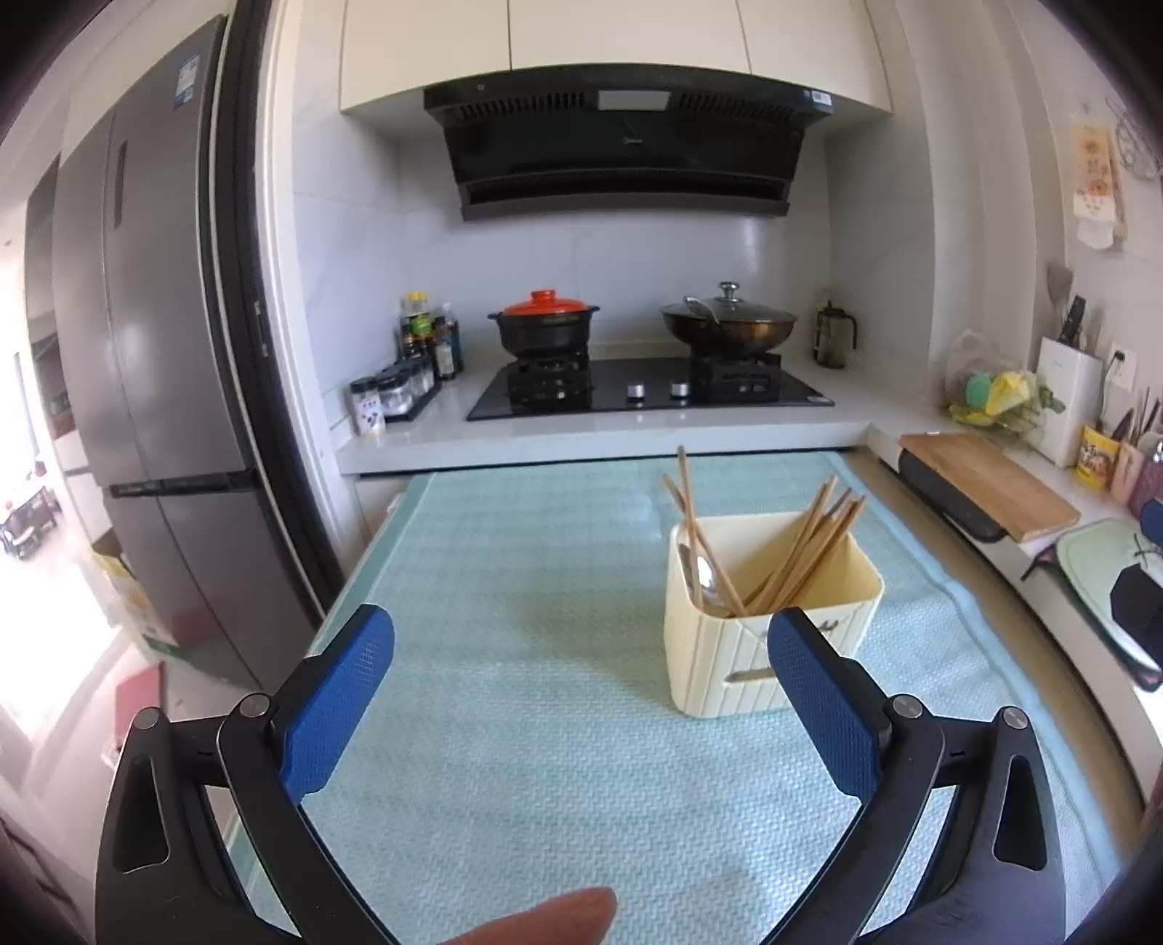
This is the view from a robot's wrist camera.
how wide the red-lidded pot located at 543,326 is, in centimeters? 19.7 cm
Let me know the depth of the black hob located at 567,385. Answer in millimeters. 936 mm
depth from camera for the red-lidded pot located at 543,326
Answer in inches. 34.7 in
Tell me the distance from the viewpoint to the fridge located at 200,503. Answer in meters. 0.745 m
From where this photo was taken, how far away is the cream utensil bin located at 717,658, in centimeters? 28.7 cm
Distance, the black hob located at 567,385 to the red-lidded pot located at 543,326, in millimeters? 135 mm
